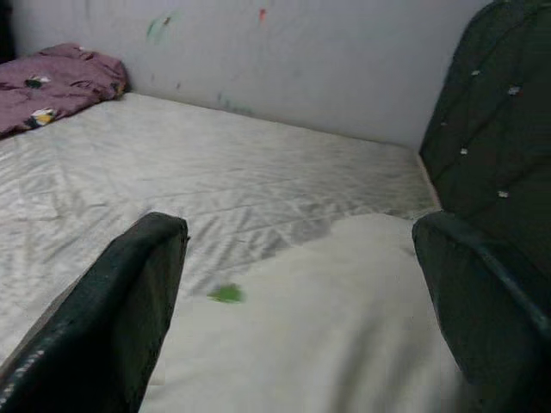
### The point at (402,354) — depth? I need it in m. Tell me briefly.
Along the camera's viewing axis, the point at (402,354) is 0.354 metres out.

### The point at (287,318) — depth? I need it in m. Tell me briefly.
Along the camera's viewing axis, the point at (287,318) is 0.379 metres out.

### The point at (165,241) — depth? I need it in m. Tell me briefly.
Along the camera's viewing axis, the point at (165,241) is 0.083 metres out.

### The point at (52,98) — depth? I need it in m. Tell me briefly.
Along the camera's viewing axis, the point at (52,98) is 1.208 metres out.

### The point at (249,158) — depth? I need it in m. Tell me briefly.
Along the camera's viewing axis, the point at (249,158) is 1.072 metres out.

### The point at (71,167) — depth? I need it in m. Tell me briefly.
Along the camera's viewing axis, the point at (71,167) is 0.894 metres out.

